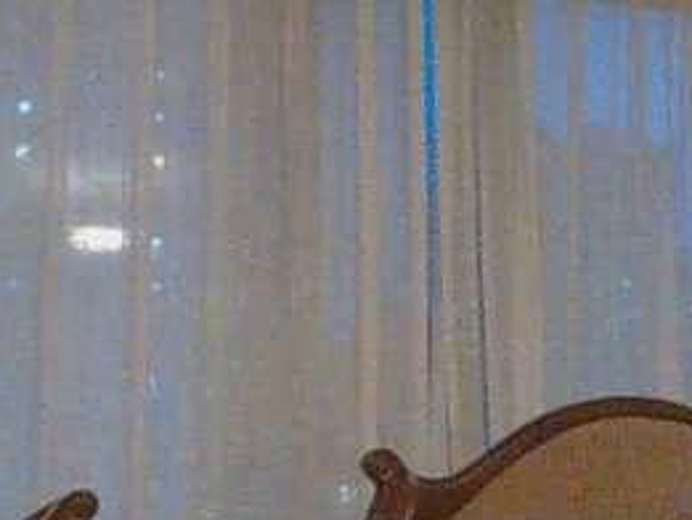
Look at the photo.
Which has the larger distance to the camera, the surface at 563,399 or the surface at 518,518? surface at 563,399
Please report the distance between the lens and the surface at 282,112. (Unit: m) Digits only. 2.68
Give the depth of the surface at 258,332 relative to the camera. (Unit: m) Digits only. 2.59
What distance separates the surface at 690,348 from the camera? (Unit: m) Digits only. 2.88
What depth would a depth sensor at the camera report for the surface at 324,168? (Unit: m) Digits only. 2.69
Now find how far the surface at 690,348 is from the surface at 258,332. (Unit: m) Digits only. 1.19
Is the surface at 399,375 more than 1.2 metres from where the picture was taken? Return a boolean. True
